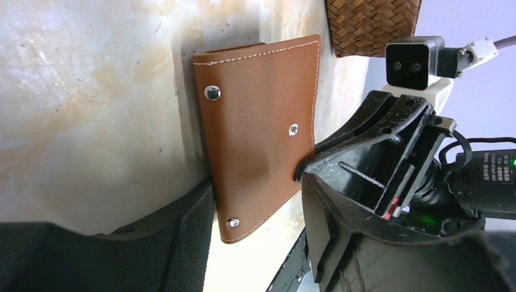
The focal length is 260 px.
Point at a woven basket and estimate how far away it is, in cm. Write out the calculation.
Location: (370, 22)
Endpoints: (330, 28), (414, 28)
Span in the image = 414 − 330 = 84 px
Actual span ≈ 7.6 cm
Distance from the camera = focal length × actual span / span in the image = 260 × 7.6 / 84 = 23.5 cm
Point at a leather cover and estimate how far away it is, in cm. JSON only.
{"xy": [264, 75], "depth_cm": 12.5}
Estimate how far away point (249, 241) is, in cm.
22.3
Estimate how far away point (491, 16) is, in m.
0.509
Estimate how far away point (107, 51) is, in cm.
8.3
